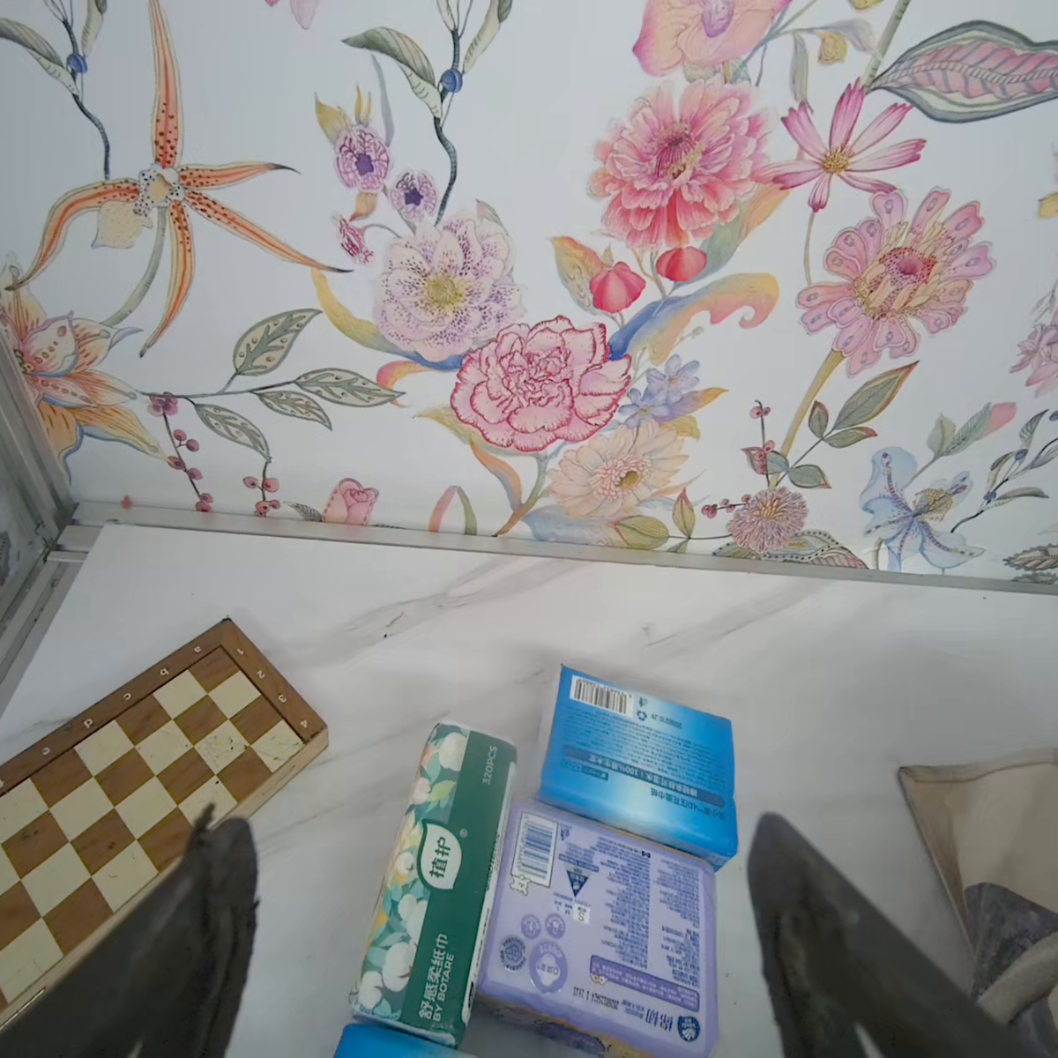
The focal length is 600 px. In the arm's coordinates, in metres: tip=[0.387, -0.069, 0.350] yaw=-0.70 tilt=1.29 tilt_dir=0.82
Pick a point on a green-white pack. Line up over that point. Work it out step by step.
Green-white pack: pixel (441, 881)
Spot straight below the gripper: below the picture
Offset right in the picture ~ 0.010 m
Offset up in the picture ~ 0.069 m
Picture right, in the arm's axes = (cos(yaw), sin(yaw)) = (cos(-0.70), sin(-0.70)) = (0.765, -0.644)
Picture up, in the arm's axes = (-sin(yaw), cos(yaw)) = (0.644, 0.765)
Move = offset right * picture right + offset up * picture up = 0.010 * (0.765, -0.644) + 0.069 * (0.644, 0.765) = (0.052, 0.046) m
Target = tip + move = (0.387, -0.069) + (0.052, 0.046) = (0.439, -0.023) m
Length of the move = sqrt(0.052**2 + 0.046**2) = 0.069 m
Lined up before moving (within 0.02 m)? 0.069 >= 0.02, so no
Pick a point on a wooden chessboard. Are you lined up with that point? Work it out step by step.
Wooden chessboard: pixel (63, 823)
Spot straight below the gripper: below the picture
Offset right in the picture ~ -0.210 m
Offset up in the picture ~ 0.104 m
Picture right, in the arm's axes = (cos(yaw), sin(yaw)) = (cos(-0.70), sin(-0.70)) = (0.765, -0.644)
Picture up, in the arm's axes = (-sin(yaw), cos(yaw)) = (0.644, 0.765)
Move = offset right * picture right + offset up * picture up = -0.210 * (0.765, -0.644) + 0.104 * (0.644, 0.765) = (-0.094, 0.215) m
Target = tip + move = (0.387, -0.069) + (-0.094, 0.215) = (0.293, 0.146) m
Length of the move = sqrt((-0.094)**2 + 0.215**2) = 0.235 m
Lined up (within 0.02 m)? 0.235 >= 0.02, so no
